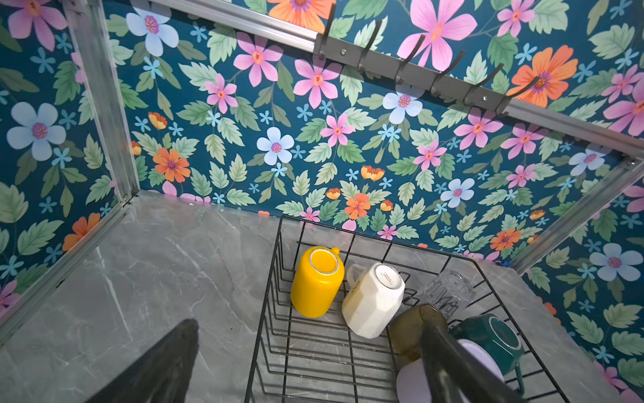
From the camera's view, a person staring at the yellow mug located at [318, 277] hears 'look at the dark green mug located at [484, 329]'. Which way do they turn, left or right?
right

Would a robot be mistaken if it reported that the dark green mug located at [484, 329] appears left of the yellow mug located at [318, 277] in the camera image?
yes

